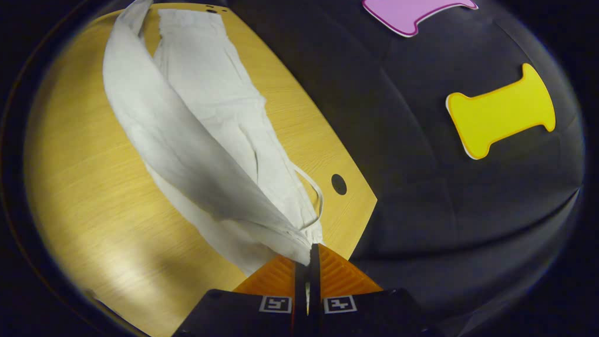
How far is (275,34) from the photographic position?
0.457 m

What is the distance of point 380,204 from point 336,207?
0.248 m

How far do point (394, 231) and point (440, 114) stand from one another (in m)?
0.452

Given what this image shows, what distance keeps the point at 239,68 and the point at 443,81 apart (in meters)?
0.459

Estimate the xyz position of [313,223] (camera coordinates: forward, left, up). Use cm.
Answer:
(29.5, -2.2, -10.4)

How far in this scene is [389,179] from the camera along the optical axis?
493 millimetres

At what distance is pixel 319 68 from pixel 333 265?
0.512 m

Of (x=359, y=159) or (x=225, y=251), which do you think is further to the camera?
(x=359, y=159)

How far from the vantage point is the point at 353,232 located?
39.9 centimetres

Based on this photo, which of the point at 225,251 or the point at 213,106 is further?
the point at 213,106

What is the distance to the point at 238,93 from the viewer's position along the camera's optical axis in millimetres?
334

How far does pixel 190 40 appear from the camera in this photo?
287mm

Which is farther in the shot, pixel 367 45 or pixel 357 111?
pixel 357 111

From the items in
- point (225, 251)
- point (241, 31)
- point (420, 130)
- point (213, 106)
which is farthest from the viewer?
point (241, 31)

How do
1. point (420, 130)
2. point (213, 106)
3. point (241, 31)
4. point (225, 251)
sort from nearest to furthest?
1. point (225, 251)
2. point (213, 106)
3. point (420, 130)
4. point (241, 31)

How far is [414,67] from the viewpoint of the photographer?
28.5cm

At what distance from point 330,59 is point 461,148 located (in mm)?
410

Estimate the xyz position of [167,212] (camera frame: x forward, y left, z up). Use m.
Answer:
(0.170, 0.150, -0.058)

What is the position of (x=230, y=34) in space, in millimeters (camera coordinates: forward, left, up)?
(419, 225, 479)

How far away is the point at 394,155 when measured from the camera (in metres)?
0.443

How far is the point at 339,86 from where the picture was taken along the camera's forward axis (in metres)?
0.441

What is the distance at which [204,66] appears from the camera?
0.974ft

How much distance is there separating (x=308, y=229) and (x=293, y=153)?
0.575 ft
